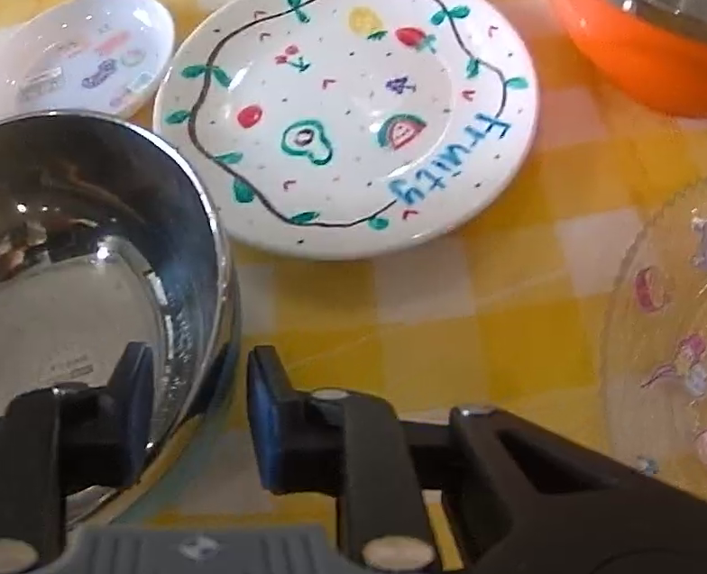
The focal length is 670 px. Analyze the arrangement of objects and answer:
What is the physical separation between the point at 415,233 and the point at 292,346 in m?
0.05

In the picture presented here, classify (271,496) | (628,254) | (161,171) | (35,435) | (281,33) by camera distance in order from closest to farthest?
(35,435) < (161,171) < (271,496) < (628,254) < (281,33)

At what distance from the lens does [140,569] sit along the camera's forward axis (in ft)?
0.18

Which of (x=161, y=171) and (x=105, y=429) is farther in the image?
(x=161, y=171)

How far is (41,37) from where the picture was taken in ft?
0.93

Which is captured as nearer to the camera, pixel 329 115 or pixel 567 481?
pixel 567 481

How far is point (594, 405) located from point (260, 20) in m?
0.20

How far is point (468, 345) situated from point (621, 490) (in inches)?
5.24

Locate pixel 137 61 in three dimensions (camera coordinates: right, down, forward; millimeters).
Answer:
(-93, -99, 275)

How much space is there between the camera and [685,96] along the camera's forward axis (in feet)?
0.69

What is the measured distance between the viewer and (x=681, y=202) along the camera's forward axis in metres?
0.22

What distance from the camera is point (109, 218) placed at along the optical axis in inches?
6.82

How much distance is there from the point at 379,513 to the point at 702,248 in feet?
0.60

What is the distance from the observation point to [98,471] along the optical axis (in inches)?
3.41

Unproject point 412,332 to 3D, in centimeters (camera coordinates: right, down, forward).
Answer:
(1.9, 1.4, 21.0)

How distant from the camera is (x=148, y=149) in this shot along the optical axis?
0.15 m

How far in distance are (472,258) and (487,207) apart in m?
0.02

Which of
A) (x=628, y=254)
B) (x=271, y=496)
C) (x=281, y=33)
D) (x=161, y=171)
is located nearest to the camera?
(x=161, y=171)

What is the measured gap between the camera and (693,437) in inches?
7.16

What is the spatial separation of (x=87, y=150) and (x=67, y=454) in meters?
0.10

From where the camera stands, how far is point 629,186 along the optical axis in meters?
0.23

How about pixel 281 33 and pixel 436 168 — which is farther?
pixel 281 33

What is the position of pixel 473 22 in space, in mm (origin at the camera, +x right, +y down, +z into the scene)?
(52, -103, 255)
